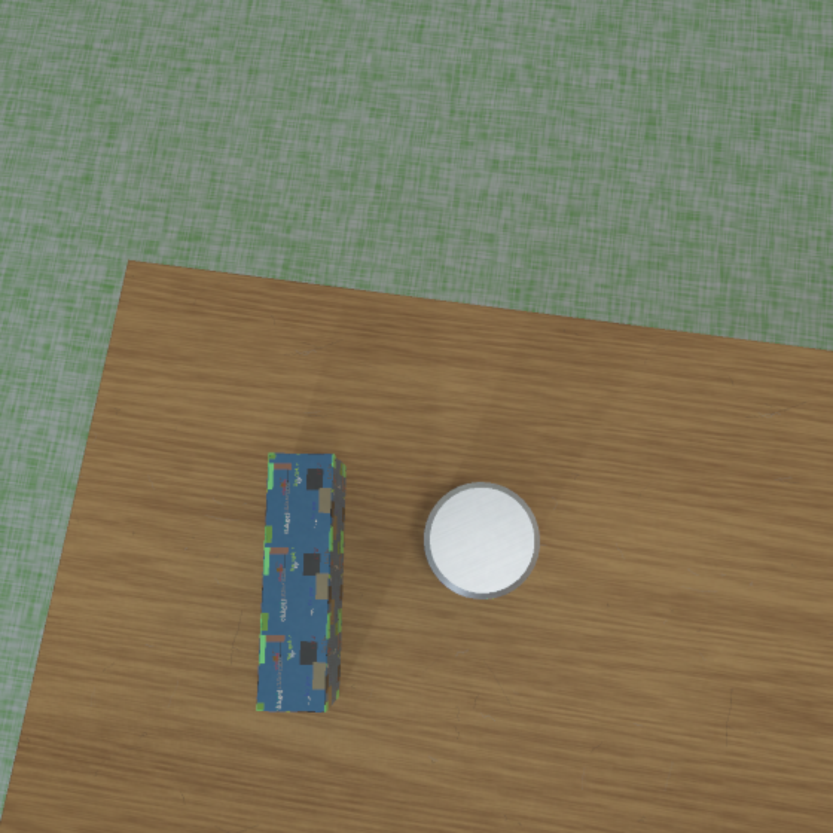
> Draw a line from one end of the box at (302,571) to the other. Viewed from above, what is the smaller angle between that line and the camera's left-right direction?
about 89°
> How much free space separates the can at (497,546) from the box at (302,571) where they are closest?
about 65 mm
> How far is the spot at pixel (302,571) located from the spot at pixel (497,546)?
about 136 mm
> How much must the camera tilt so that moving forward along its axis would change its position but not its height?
about 79°
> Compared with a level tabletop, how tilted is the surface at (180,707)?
about 0°
